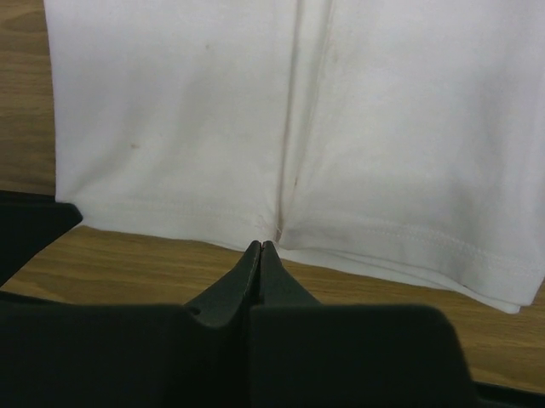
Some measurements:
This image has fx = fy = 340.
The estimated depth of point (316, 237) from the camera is 7 inches.
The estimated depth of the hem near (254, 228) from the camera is 7 inches.
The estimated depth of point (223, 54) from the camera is 6 inches.
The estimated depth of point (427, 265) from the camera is 6 inches.
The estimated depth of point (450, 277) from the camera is 6 inches.
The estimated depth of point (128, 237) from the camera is 8 inches.
